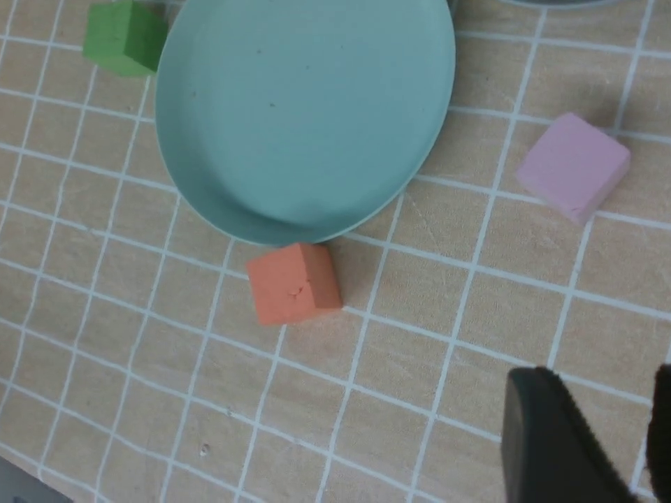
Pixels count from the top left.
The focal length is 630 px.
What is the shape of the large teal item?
Round, like a disc
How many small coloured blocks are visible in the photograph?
There are three small coloured blocks visible.
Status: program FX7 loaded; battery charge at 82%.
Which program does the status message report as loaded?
The loaded program is FX7.
How far away from the viewer does the orange block at (294, 283) sit (cm)? Round it.
Maybe 33 cm.
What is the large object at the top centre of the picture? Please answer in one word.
Plate
